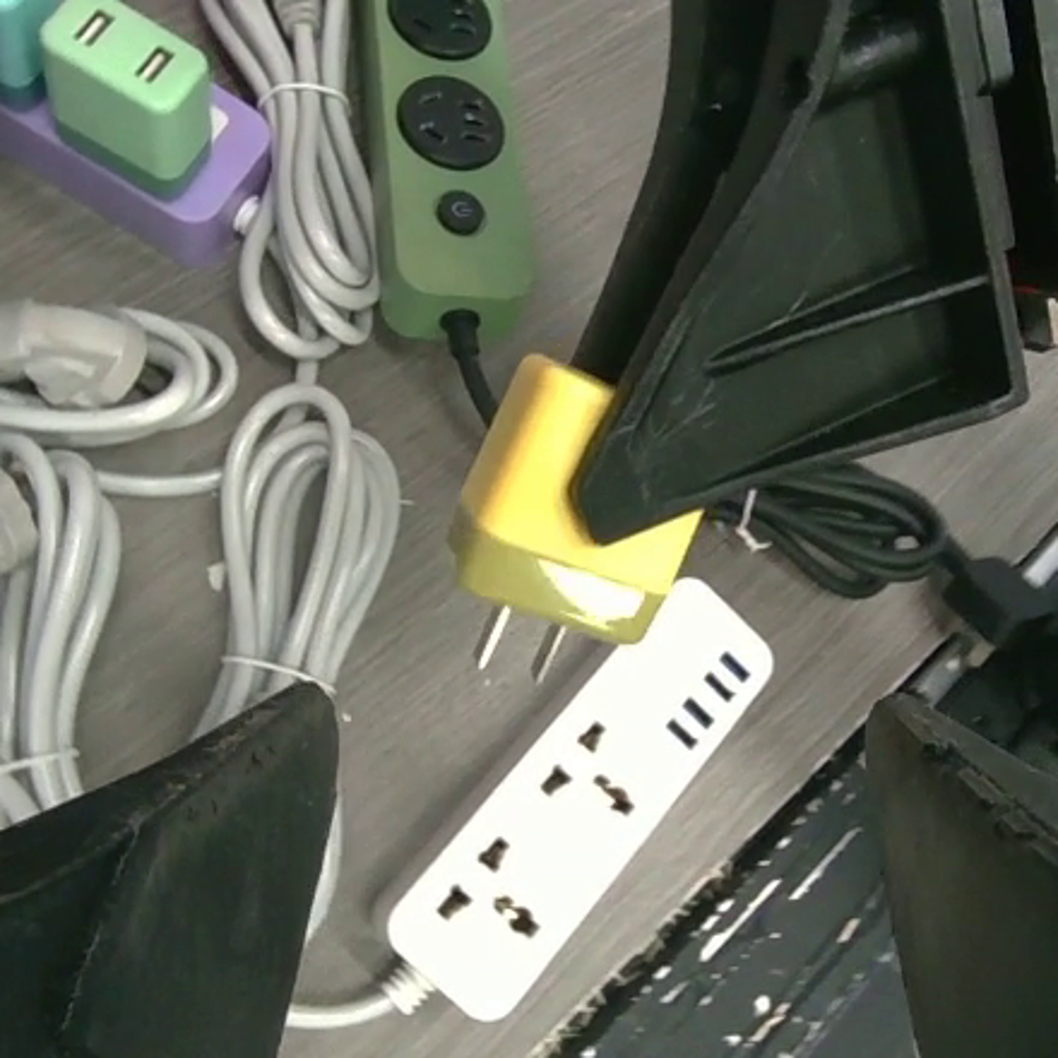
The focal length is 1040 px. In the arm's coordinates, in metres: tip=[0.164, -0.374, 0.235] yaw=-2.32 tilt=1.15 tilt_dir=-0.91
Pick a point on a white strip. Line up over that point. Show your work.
White strip: pixel (583, 830)
Where the gripper would land: (387, 787)
Error right in the image ≈ 0.060 m
Error up in the image ≈ -0.014 m
Image right, in the arm's axes = (cos(yaw), sin(yaw)) = (cos(-2.32), sin(-2.32)) = (-0.681, -0.732)
Image up, in the arm's axes = (-sin(yaw), cos(yaw)) = (0.732, -0.681)
Move = error right · image right + error up · image up = 0.060 · (-0.681, -0.732) + (-0.014) · (0.732, -0.681) = (-0.051, -0.034) m
New position = tip + move = (0.164, -0.374) + (-0.051, -0.034) = (0.113, -0.408) m
Length of the move = √((-0.051)² + (-0.034)²) = 0.061 m
Lined up before moving (within 0.02 m)? 0.061 ≥ 0.02, so no
